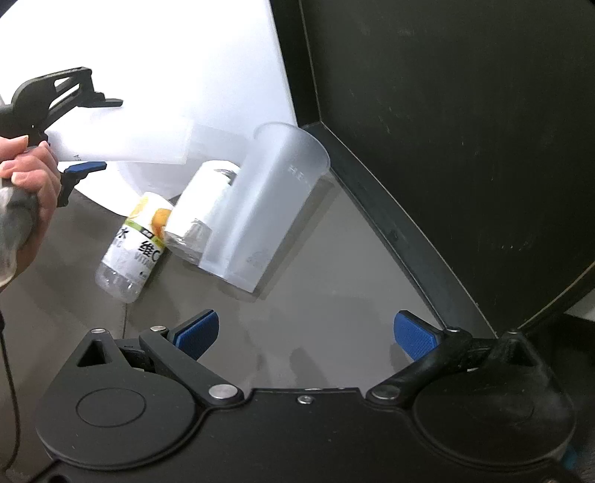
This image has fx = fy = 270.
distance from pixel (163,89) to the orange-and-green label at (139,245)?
That's roughly 0.207 m.
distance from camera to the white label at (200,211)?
0.253 m from the camera.
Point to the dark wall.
(446,130)
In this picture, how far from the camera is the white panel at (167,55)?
Close to 0.260 m.
